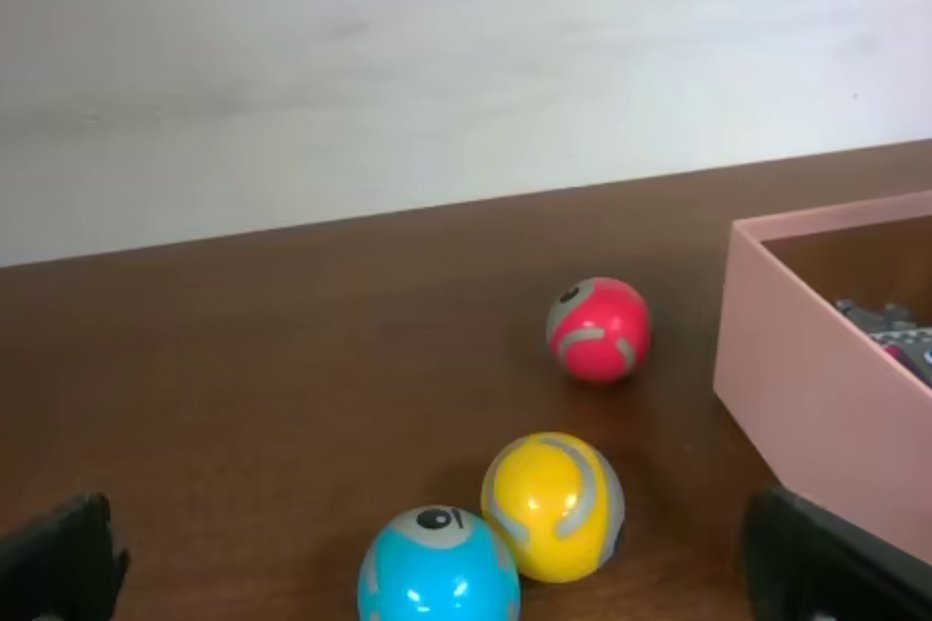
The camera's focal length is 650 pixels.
The along-axis distance from the fingertips to the yellow ball at (551,485) works out to 0.122 m.
The red ball at (597,324) lies to the gripper's right.
To bring the tool in line with the yellow ball at (551,485), nudge it right.
